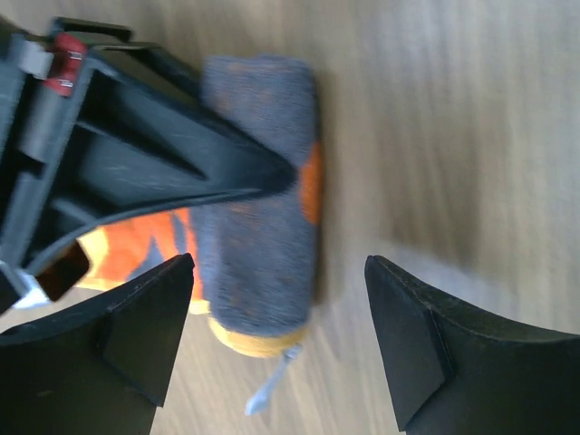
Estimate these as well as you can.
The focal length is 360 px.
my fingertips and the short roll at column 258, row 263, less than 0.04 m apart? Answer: yes
